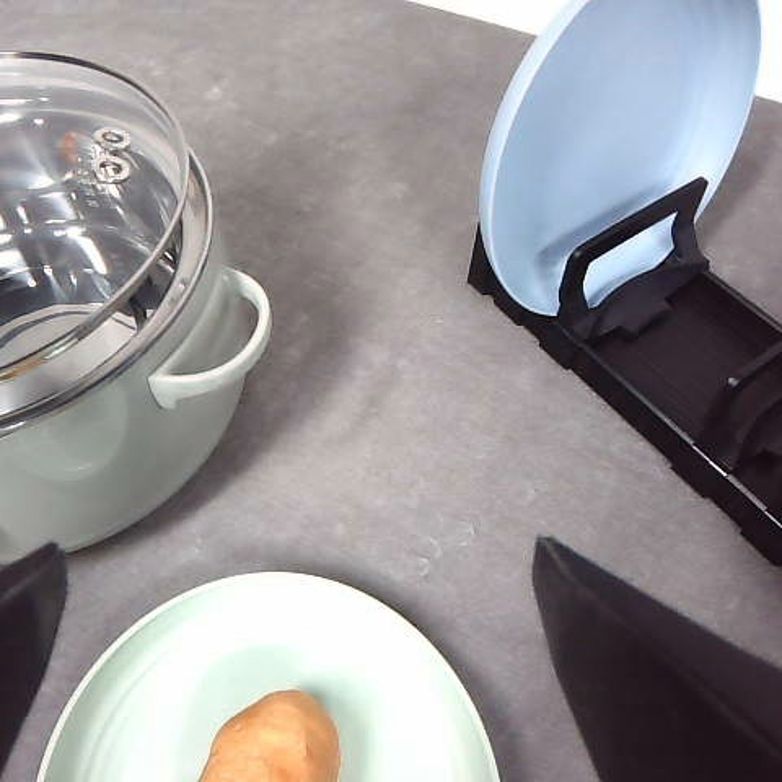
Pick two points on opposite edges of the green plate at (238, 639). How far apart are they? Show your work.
Physical span ≈ 17.0 cm
Edge pixels: (85, 676), (456, 676)
Span in the image = 456 - 85 = 371 px
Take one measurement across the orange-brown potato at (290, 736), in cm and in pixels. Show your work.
Physical span ≈ 5.1 cm
Edge pixels: (215, 736), (336, 736)
Span in the image = 336 - 215 = 121 px
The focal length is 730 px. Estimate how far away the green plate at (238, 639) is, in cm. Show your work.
Distance from the camera = focal length · physical span / span in the image = 730 · 17.0 / 371 = 33.5 cm
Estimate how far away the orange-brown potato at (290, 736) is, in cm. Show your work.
Distance from the camera = focal length · physical span / span in the image = 730 · 5.1 / 121 = 30.8 cm
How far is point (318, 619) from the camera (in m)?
0.37
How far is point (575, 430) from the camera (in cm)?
43.2
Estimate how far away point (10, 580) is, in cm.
10.8
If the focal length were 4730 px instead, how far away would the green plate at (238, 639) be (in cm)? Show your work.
Distance from the camera = focal length · physical span / span in the image = 4730 · 17.0 / 371 = 216.7 cm
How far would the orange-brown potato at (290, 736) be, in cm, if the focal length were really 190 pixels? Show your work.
Distance from the camera = focal length · physical span / span in the image = 190 · 5.1 / 121 = 8.0 cm
